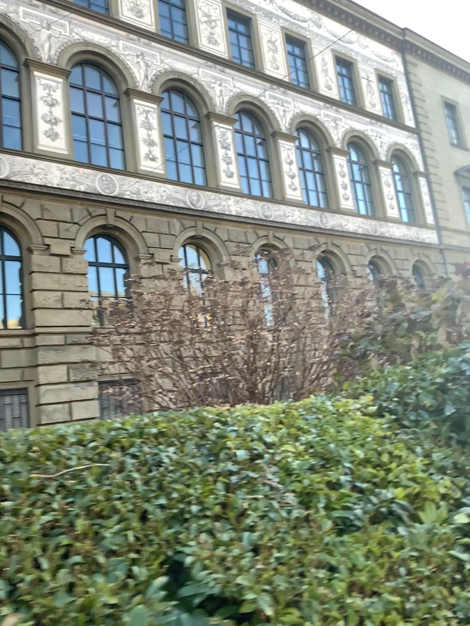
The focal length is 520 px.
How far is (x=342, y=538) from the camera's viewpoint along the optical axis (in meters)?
1.40

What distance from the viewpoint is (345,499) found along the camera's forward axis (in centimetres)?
162

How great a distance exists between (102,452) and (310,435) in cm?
80

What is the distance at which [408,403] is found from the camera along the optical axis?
2.44 m

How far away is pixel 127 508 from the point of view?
1.37 m

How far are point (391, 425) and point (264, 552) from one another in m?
1.18

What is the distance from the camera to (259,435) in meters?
1.95

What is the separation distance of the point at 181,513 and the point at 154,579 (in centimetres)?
27

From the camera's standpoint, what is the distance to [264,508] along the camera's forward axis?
4.85 feet

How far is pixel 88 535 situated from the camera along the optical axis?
1232mm

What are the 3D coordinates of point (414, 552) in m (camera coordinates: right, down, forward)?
(0.49, 0.68, 1.42)

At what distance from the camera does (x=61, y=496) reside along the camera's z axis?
4.49ft

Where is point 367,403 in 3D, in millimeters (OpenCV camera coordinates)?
(640, 468, 2490)

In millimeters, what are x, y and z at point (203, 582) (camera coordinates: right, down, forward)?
(-69, 616, 1156)

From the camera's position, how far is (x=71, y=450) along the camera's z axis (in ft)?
5.32

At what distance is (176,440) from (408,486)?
0.81m
